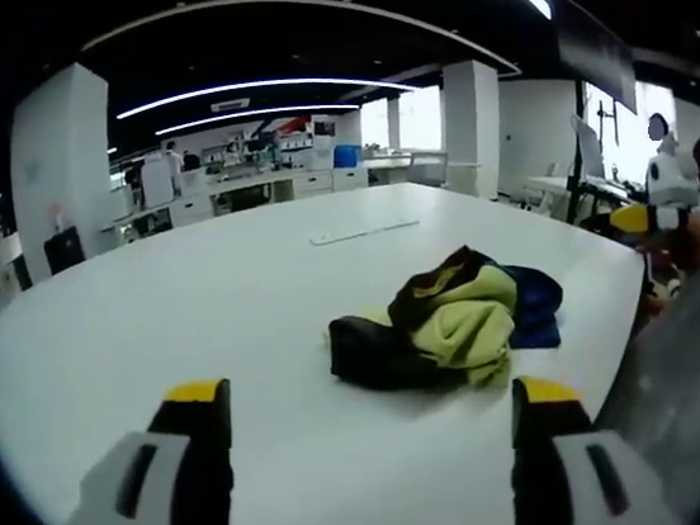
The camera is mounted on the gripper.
[request] in the picture how much farther away point (235,119) is than point (236,175)
In m, please. Just the number.
[reply] 2.29
[request] Can you see whether the white table at (179,327) or the garment at (448,320) is farther from the camera?
[reply] white table
[request] Tell me the distance from the viewpoint to point (157,348). In m, please. Just the number.
[reply] 0.29
[request] If you measured from the camera, would point (348,107) or point (434,60) be closer?
[reply] point (434,60)
[request] Compute the depth of point (189,189) in camera coordinates. In m, please. Just the number.
[reply] 2.06
[request] Distance of point (415,438) from the lens in m? Just the number.
[reply] 0.18
